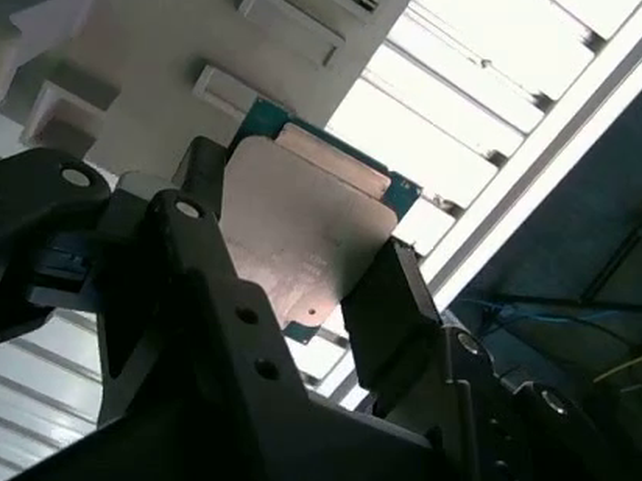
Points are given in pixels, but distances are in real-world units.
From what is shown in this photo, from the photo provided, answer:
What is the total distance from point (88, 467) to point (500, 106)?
0.34 m

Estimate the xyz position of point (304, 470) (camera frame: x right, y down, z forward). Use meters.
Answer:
(-0.002, 0.025, 0.065)

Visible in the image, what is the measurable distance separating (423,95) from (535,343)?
122.7cm

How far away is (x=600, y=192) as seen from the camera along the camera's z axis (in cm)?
131.6

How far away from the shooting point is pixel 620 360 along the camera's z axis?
1520 millimetres

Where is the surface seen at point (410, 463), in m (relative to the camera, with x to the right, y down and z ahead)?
(0.012, 0.031, 0.087)

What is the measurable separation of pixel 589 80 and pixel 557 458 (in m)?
0.31

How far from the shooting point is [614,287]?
140.5cm

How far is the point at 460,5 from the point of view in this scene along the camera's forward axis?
1.105ft

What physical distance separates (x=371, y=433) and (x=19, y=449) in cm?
46.1

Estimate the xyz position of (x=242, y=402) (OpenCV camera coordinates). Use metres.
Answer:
(-0.009, 0.018, 0.069)

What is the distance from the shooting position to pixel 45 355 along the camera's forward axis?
416mm

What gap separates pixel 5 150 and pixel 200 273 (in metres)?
0.31

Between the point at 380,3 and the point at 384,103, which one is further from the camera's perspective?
the point at 384,103

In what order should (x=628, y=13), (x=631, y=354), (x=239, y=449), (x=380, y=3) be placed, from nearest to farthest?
(x=239, y=449) → (x=380, y=3) → (x=628, y=13) → (x=631, y=354)

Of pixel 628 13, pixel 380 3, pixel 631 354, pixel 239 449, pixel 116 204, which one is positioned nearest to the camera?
pixel 239 449

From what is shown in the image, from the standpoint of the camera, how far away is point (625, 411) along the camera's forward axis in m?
1.60

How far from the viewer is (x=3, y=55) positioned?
0.19 metres

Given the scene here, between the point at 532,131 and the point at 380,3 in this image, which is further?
the point at 532,131

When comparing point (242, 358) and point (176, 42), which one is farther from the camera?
point (176, 42)

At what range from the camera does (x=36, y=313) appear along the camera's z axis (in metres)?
0.10

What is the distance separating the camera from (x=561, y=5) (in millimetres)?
343

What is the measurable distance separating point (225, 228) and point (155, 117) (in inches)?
8.81
